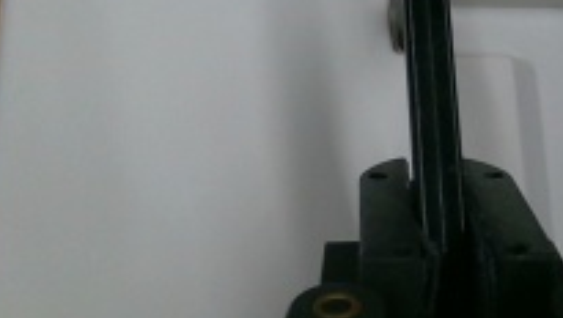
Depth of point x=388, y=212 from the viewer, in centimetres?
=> Looks like 8.9 cm.
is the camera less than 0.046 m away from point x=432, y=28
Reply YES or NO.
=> NO
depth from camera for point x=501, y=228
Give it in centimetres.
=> Somewhere near 7.7 cm.
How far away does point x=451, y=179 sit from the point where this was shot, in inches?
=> Approximately 3.4 in.
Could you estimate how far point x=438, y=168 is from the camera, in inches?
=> The camera is 3.4 in from point x=438, y=168.
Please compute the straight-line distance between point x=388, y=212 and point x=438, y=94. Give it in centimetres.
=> I get 2.0 cm.
